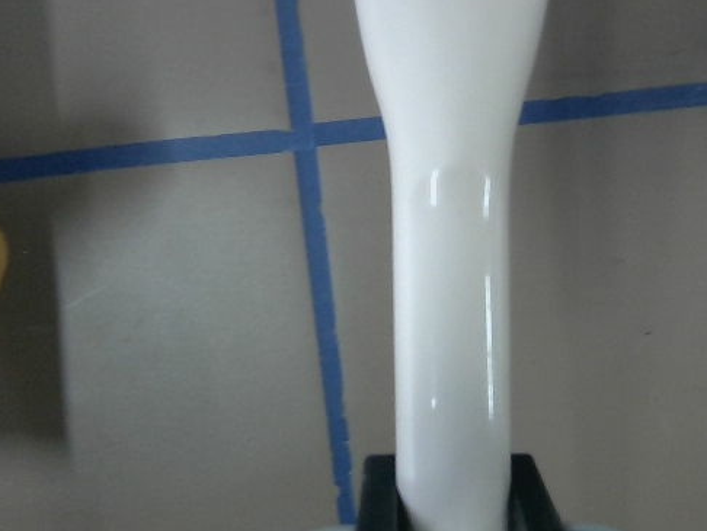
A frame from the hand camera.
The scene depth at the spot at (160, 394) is 32.8 cm.
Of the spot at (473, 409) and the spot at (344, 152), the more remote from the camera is the spot at (344, 152).
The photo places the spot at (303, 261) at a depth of 30.7 cm.
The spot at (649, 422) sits 32.9 cm from the camera.
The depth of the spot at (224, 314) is 31.5 cm.
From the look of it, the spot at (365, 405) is 32.9 cm from the camera.
